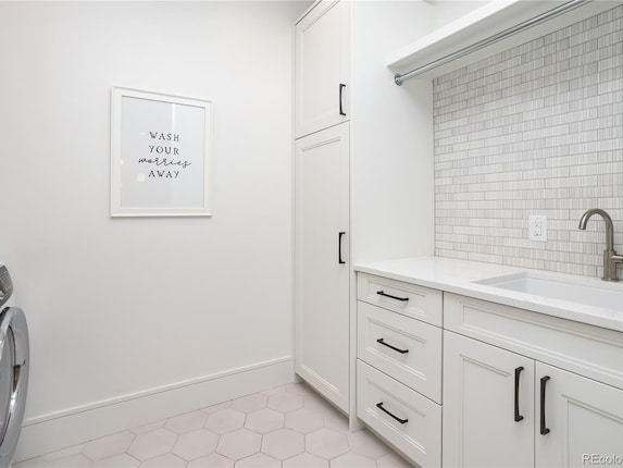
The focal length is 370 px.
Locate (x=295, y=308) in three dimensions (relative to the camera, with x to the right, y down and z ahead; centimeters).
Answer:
(-11, 49, 240)

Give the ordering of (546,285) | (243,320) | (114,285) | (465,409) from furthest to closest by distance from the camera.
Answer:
(243,320), (114,285), (546,285), (465,409)

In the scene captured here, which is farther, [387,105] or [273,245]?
[273,245]

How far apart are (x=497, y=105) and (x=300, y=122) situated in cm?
109

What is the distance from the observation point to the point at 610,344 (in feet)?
3.19

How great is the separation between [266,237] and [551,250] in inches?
59.1

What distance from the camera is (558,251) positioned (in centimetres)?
161

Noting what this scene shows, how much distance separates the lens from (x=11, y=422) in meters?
1.37

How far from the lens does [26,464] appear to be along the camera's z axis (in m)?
1.65

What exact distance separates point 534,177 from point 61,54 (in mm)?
2275

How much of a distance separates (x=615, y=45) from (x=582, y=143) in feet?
1.19

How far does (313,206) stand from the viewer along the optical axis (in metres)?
2.17

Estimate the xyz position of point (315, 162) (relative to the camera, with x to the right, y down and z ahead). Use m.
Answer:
(0.02, -0.41, 2.14)

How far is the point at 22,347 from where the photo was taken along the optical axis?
1.49 meters

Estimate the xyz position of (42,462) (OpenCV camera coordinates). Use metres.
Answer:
(-1.24, 1.05, 1.67)

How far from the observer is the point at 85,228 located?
5.91ft

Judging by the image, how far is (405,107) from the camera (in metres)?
2.02

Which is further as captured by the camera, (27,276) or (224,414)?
(224,414)

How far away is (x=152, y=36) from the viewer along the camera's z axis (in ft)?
6.38

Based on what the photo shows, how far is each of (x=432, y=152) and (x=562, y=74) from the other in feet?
2.30

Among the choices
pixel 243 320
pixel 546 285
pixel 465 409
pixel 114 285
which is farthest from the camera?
pixel 243 320

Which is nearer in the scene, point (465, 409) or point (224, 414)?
point (465, 409)

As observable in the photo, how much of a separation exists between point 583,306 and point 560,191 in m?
0.71
